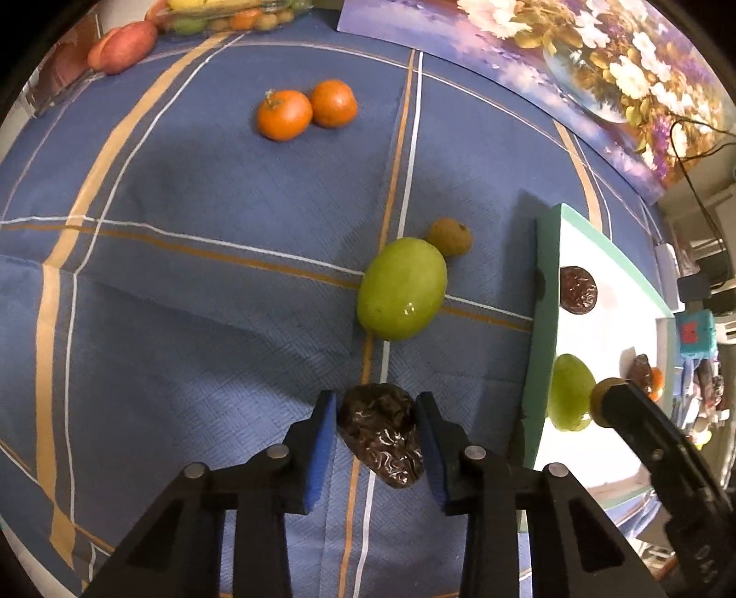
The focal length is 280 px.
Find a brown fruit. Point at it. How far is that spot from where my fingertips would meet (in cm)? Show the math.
Where the fingertips would meet: pixel (371, 396), depth ~ 13.1 cm
Brown fruit: pixel (450, 237), depth ~ 14.3 cm
Ahead = object depth - fingertip depth = 14.3 - 13.1 = 1.2 cm
Right of the fingertips ~ 4.2 cm
Down from the fingertips ~ -8.1 cm
Distance = sqrt(ahead**2 + right**2 + down**2) = sqrt(1.2**2 + 4.2**2 + (-8.1)**2) = 9.2 cm
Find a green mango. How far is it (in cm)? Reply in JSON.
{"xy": [401, 289], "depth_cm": 11.6}
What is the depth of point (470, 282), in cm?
16.3
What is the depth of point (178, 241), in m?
0.125
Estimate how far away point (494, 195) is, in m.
0.178
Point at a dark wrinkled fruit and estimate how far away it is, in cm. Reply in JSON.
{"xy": [384, 435], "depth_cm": 11.0}
